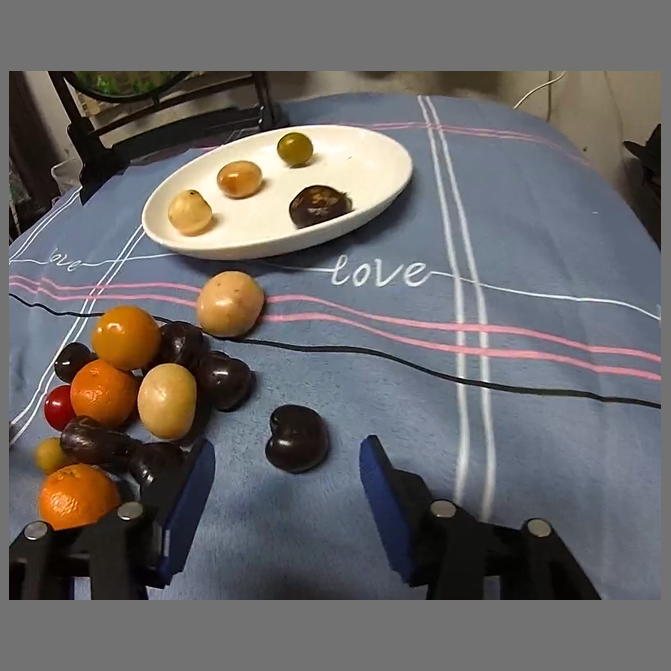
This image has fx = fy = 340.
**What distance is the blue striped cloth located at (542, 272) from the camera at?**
approximately 201 mm

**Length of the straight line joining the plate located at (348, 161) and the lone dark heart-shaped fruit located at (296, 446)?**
approximately 308 mm

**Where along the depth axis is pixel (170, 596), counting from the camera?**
approximately 109 mm

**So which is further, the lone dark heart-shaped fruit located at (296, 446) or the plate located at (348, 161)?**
the plate

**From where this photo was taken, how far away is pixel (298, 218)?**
approximately 246 mm

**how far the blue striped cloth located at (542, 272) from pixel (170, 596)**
approximately 286 mm

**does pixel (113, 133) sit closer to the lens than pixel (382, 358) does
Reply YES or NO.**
NO

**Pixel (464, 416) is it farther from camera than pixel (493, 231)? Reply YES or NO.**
NO

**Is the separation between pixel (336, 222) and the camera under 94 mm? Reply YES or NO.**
NO

